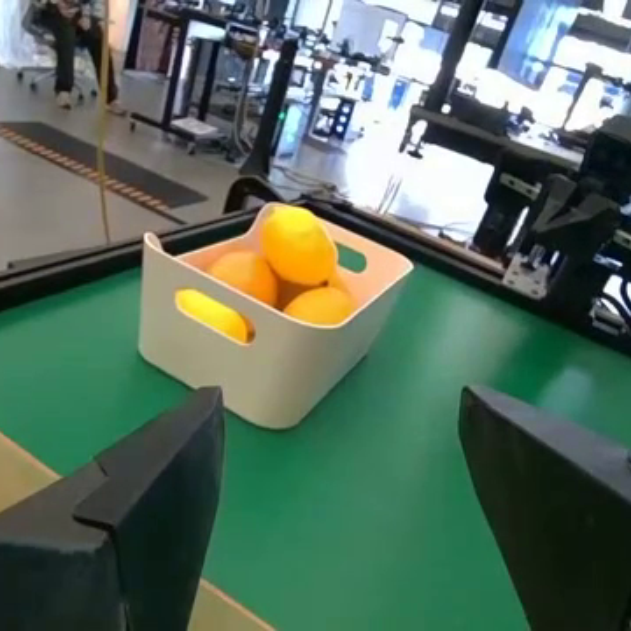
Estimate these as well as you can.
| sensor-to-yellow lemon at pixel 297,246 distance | 414 millimetres. |
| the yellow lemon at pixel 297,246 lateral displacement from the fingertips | Left 5 millimetres. |
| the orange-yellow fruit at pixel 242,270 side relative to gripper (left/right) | Left. |
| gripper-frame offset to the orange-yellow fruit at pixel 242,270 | Left 44 millimetres, down 51 millimetres and forward 302 millimetres. |
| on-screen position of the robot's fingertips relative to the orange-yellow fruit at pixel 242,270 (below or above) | Below. |
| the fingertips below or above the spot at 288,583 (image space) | Above. |
